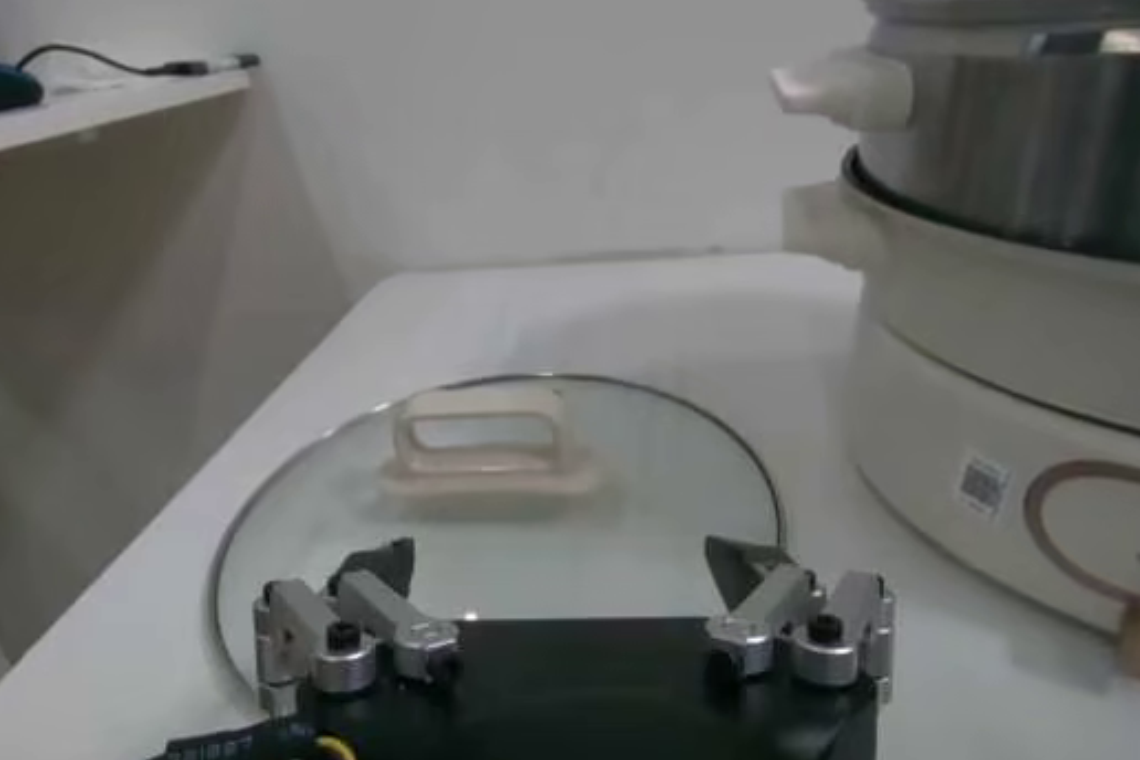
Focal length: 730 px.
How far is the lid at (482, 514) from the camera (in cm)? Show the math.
Actual size: about 28.8 cm
Edge pixels: (217, 554), (765, 472)
Size in pixels = sqrt((765 - 217)^2 + (554 - 472)^2) = 554 px
Distance from the camera = focal length * actual size / size in pixels = 730 * 28.8 / 554 = 37.9 cm
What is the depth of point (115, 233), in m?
0.772
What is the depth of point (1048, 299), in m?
0.229
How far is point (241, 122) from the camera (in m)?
0.695
